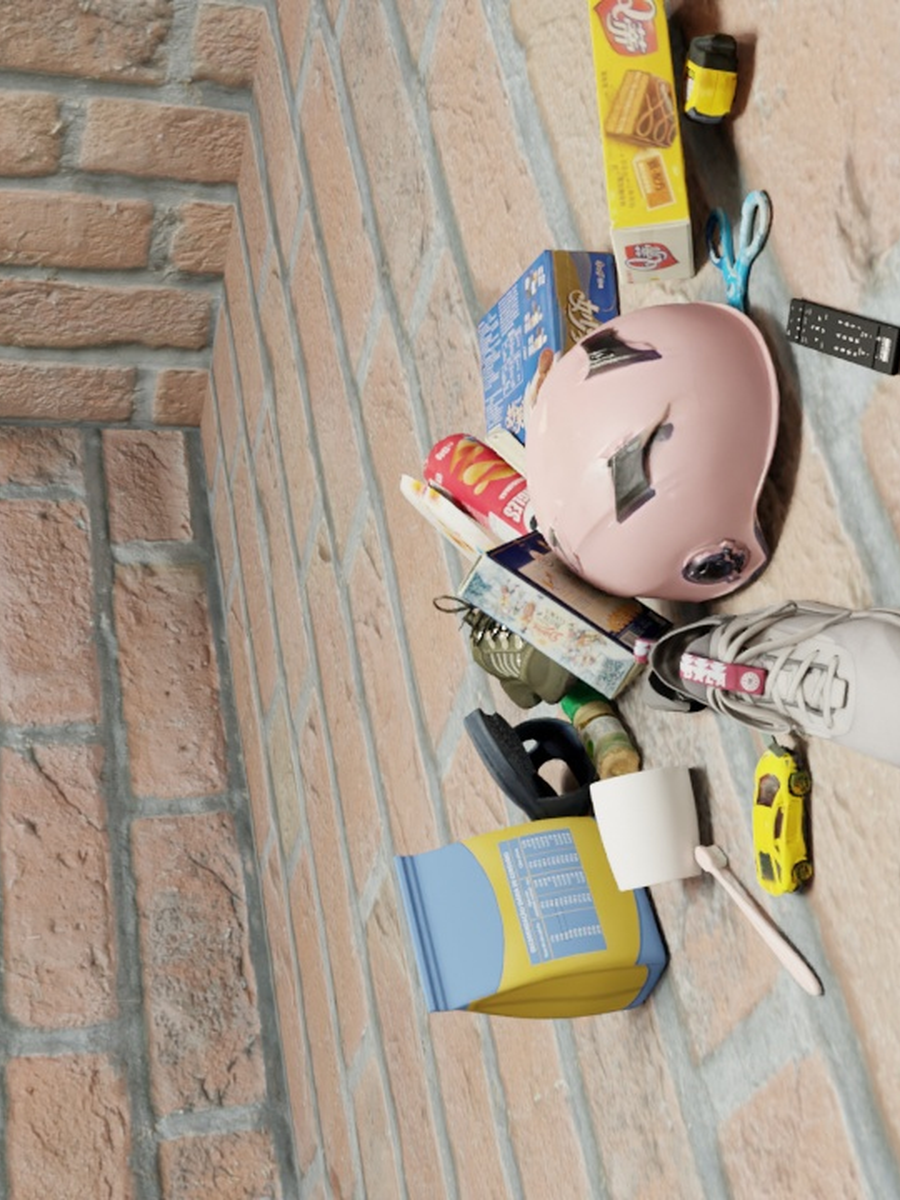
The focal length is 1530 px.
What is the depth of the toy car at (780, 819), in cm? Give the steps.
Opposite edges: (775, 740), (780, 895)
True size parallel to the image plane ≈ 11.0 cm
Size in pixels = √((780 - 775)² + (895 - 740)²) = 155 px
Distance from the camera = focal length · true size / size in pixels = 1530 · 11.0 / 155 = 108.6 cm
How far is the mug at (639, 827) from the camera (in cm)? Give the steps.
Opposite edges: (637, 771), (661, 883)
True size parallel to the image plane ≈ 9.4 cm
Size in pixels = √((661 - 637)² + (883 - 771)²) = 115 px
Distance from the camera = focal length · true size / size in pixels = 1530 · 9.4 / 115 = 125.1 cm
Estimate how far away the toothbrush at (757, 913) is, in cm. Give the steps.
Opposite edges: (699, 844), (823, 993)
True size parallel to the image plane ≈ 14.4 cm
Size in pixels = √((823 - 699)² + (993 - 844)²) = 194 px
Distance from the camera = focal length · true size / size in pixels = 1530 · 14.4 / 194 = 113.6 cm
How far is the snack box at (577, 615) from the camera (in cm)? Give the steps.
Opposite edges: (478, 559), (641, 668)
True size parallel to the image plane ≈ 15.5 cm
Size in pixels = √((641 - 478)² + (668 - 559)²) = 196 px
Distance from the camera = focal length · true size / size in pixels = 1530 · 15.5 / 196 = 121.0 cm
